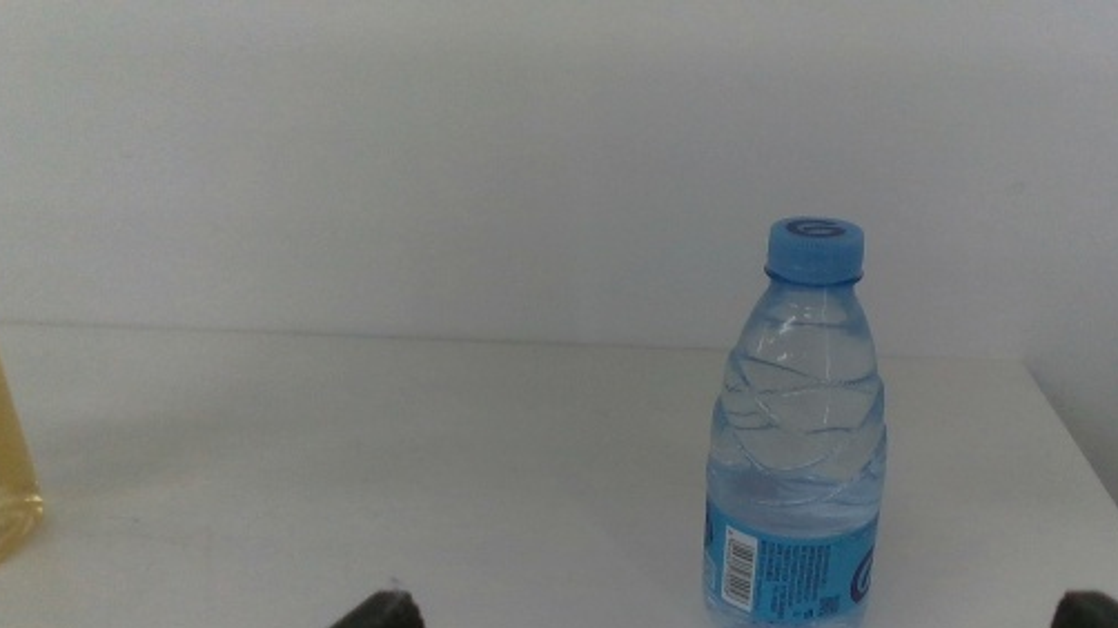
- the depth at the yellow tea bottle, in cm? Just the number.
= 43.0
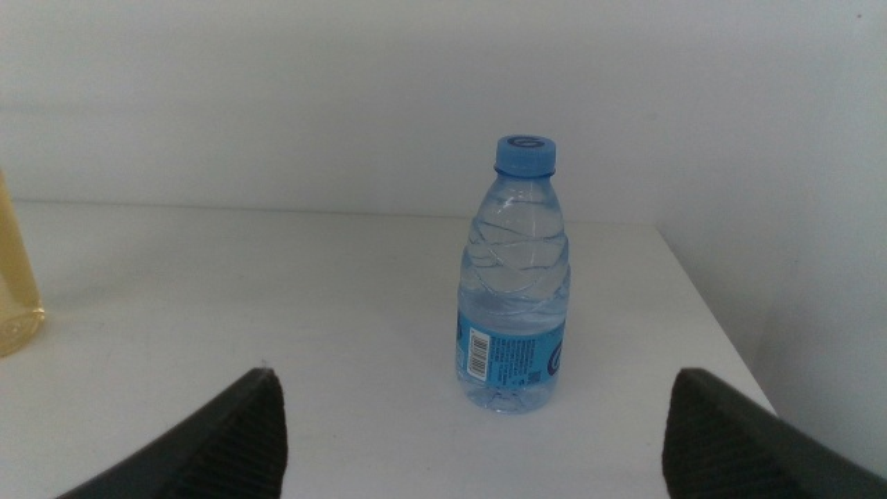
- the depth at the bottle near 516,255, in cm? Just the number.
= 34.4
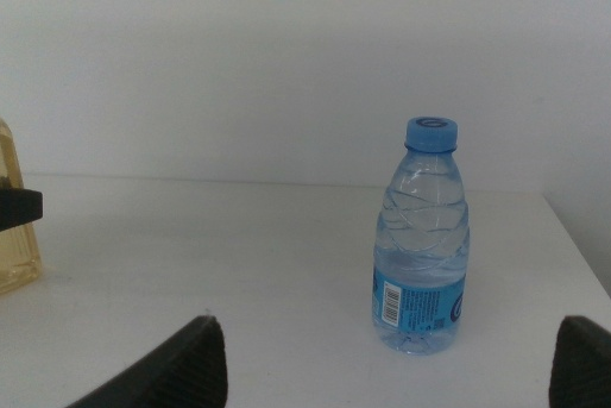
- the depth at the bottle near 423,226, in cm? Just the number.
= 34.5
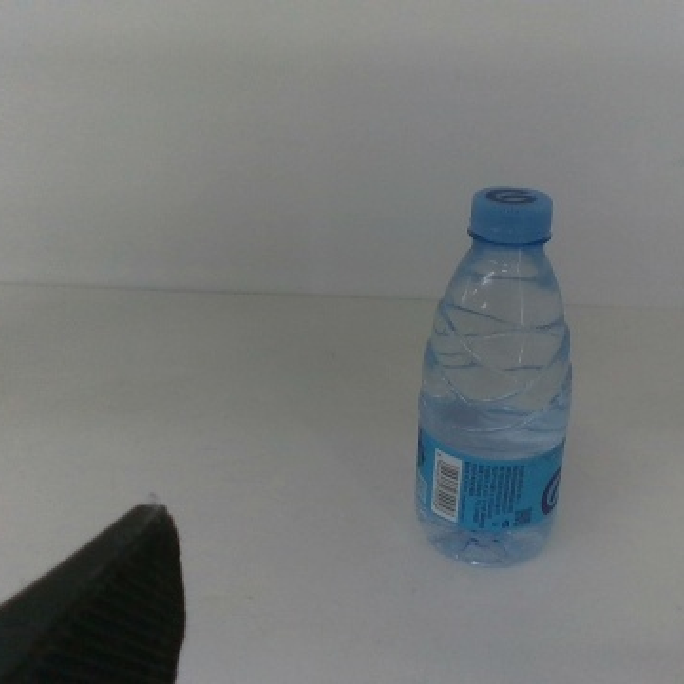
- the depth at the blue cap, in cm? Just the number.
= 32.6
